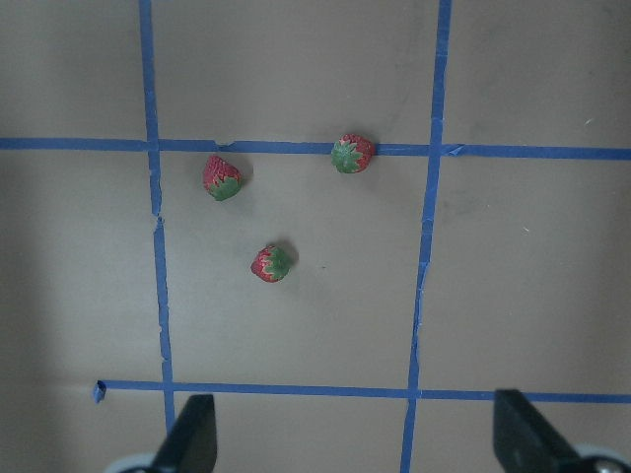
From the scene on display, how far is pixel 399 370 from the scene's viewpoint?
1.456 ft

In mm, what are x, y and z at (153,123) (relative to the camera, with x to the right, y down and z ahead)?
(-140, -98, 391)

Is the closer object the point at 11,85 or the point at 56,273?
the point at 11,85

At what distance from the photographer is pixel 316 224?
410 millimetres

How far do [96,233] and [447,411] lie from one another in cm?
37.6

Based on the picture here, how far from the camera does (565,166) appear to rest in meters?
0.391

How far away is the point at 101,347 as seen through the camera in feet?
1.463

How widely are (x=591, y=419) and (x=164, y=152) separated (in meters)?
0.481

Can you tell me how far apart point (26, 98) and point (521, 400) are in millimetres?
432

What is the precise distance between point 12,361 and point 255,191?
0.992ft

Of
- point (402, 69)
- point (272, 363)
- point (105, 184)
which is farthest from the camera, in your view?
point (272, 363)

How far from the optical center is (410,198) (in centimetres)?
40.2

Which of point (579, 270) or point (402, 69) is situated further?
point (579, 270)

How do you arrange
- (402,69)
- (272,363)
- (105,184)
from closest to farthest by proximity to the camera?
(402,69) < (105,184) < (272,363)

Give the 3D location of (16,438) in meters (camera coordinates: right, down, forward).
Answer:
(-0.315, 0.210, 0.477)

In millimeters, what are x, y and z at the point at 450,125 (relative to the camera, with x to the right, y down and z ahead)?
(112, -95, 385)

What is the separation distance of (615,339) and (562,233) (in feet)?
0.398

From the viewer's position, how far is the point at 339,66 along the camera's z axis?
376 mm

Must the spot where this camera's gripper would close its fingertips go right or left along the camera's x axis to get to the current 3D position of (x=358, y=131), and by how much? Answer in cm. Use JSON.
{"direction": "right", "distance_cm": 2.3}

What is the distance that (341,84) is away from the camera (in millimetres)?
379

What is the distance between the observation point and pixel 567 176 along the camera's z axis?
0.393 meters

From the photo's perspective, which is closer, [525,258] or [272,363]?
[525,258]

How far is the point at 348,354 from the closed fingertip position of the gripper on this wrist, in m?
0.286

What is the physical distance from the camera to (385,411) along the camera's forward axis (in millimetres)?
456

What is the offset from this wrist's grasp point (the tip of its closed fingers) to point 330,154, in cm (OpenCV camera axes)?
(0.0, -13.0, 23.3)

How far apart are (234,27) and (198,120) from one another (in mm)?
81

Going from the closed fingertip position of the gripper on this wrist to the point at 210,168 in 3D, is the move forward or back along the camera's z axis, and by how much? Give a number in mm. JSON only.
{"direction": "forward", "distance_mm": 218}
